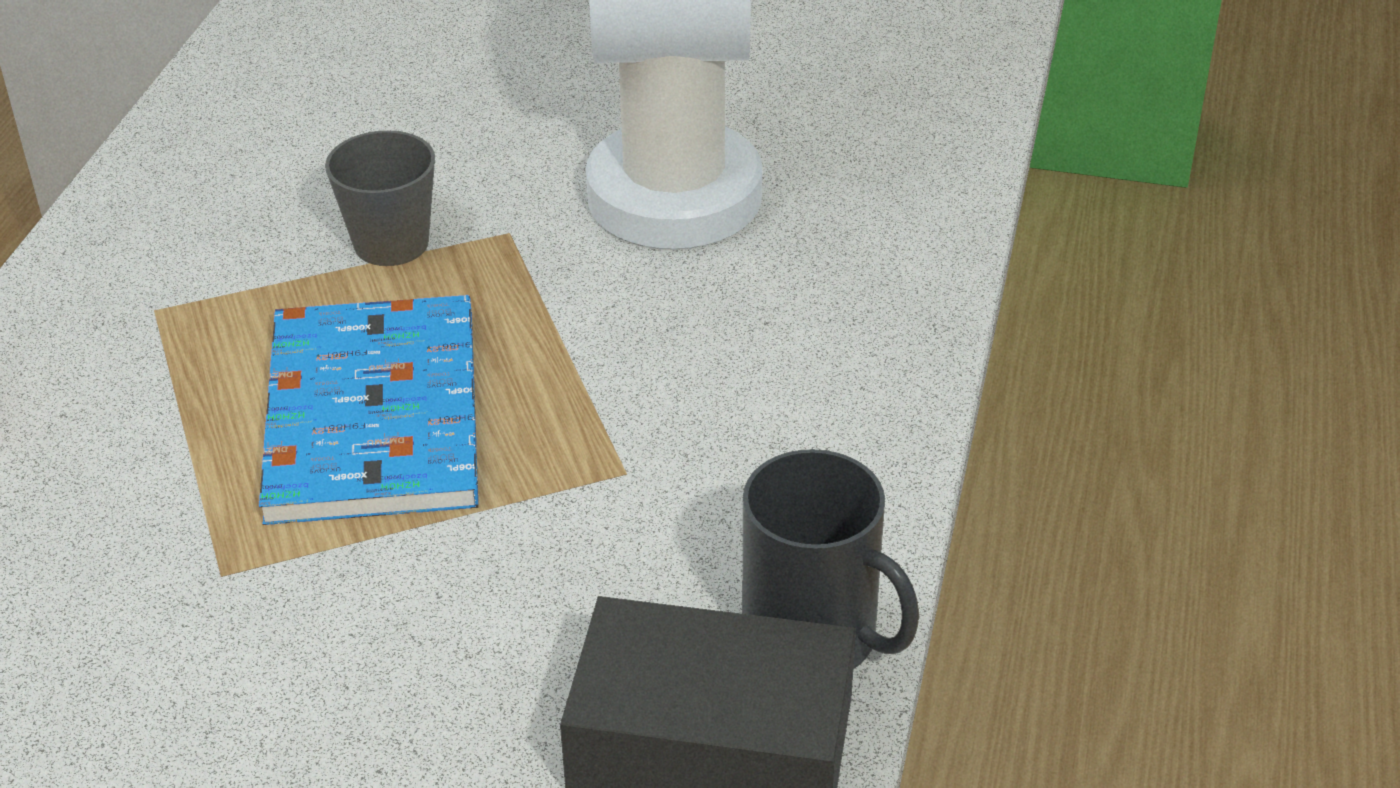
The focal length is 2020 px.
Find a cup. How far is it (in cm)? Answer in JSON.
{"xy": [389, 212], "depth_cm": 147.4}
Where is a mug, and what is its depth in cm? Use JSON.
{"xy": [821, 573], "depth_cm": 114.6}
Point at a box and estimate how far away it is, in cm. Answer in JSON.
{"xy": [706, 700], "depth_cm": 111.7}
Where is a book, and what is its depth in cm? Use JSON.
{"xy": [370, 411], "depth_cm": 136.7}
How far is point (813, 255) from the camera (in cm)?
152.2
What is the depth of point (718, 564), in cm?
128.0
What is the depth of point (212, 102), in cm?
168.8
